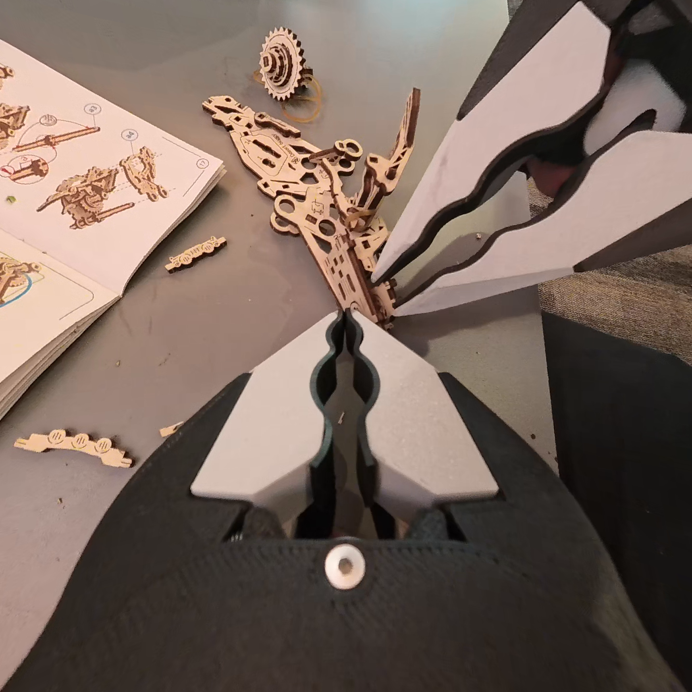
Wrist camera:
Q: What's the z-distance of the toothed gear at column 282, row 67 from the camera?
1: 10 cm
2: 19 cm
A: 2
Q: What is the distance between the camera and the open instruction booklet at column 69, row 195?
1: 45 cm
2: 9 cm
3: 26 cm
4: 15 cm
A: 4
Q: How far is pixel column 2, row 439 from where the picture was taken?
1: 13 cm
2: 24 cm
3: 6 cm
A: 1
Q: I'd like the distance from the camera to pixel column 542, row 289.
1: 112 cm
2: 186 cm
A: 1
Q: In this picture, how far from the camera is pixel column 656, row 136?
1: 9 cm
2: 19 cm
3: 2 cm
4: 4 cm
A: 1
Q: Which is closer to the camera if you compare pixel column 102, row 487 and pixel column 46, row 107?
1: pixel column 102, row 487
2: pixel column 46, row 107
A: 1
